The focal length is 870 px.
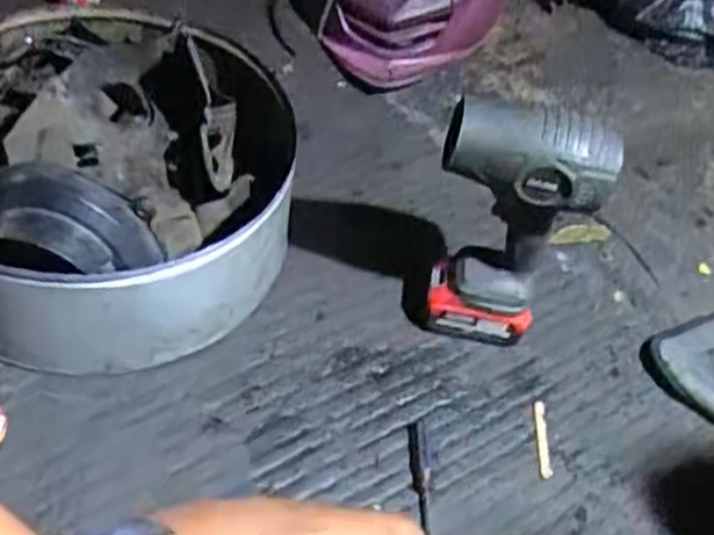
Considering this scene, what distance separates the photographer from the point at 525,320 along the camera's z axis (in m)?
0.947

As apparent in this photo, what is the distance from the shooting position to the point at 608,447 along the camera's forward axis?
2.984ft

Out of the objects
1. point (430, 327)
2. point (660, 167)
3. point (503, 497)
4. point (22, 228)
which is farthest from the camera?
point (660, 167)

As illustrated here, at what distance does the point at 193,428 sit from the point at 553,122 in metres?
0.446

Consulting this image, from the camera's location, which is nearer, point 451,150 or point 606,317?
point 451,150

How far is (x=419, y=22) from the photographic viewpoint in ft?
3.844

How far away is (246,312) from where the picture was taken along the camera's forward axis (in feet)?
3.067

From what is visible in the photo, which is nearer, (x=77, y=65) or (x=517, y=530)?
(x=517, y=530)

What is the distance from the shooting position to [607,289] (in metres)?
1.042

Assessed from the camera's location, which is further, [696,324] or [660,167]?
[660,167]

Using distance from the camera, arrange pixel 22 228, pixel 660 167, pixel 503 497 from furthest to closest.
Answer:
1. pixel 660 167
2. pixel 503 497
3. pixel 22 228

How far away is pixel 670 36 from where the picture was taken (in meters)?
1.241

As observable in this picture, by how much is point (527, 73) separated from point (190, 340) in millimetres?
649

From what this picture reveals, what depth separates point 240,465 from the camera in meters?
0.822

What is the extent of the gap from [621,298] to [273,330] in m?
0.413

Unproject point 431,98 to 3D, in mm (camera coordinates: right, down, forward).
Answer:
(105, -240, 1245)

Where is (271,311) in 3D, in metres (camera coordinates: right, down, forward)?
(-0.095, 0.049, 0.952)

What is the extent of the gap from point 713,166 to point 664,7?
0.812ft

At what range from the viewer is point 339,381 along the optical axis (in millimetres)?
906

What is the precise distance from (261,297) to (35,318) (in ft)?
0.816

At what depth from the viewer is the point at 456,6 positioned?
1.177 meters

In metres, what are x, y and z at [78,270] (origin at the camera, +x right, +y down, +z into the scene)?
(-0.245, 0.003, 0.754)

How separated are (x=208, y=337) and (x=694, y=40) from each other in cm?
80.9
